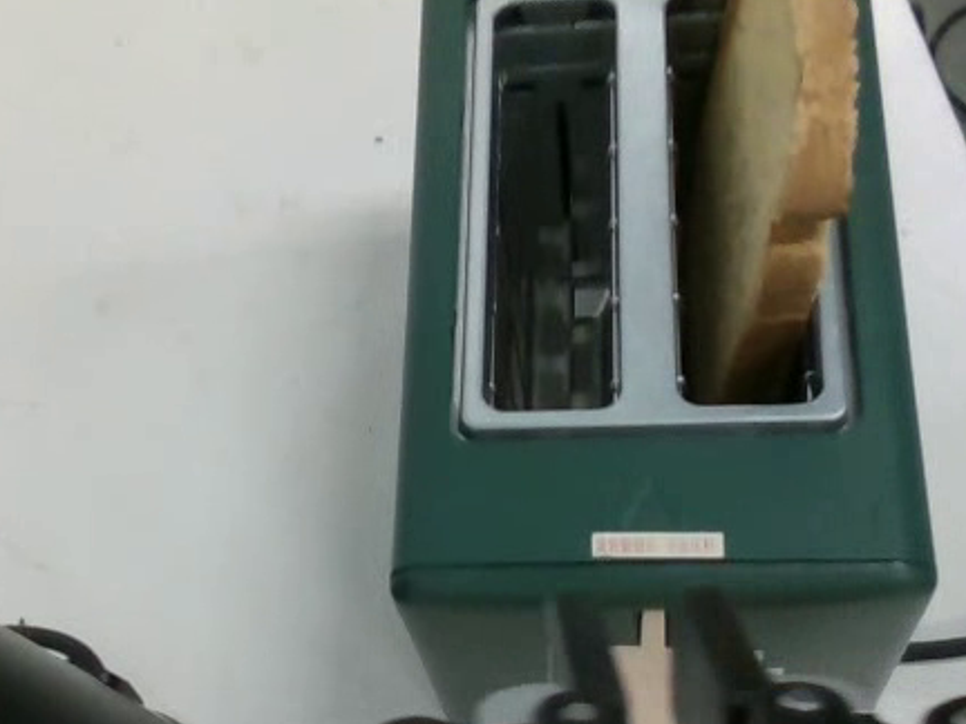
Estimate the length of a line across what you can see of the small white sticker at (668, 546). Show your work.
Real span ≈ 3.0 cm
Endpoints: (591, 546), (723, 546)
Apparent span = 723 - 591 = 132 px
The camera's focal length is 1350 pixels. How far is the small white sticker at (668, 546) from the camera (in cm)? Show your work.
Distance = focal length · real span / apparent span = 1350 · 3.0 / 132 = 30.7 cm
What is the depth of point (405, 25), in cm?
60.3
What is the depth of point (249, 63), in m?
0.609
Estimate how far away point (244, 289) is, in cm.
55.8
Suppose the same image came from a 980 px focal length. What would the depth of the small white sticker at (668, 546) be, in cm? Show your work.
Distance = focal length · real span / apparent span = 980 · 3.0 / 132 = 22.3 cm
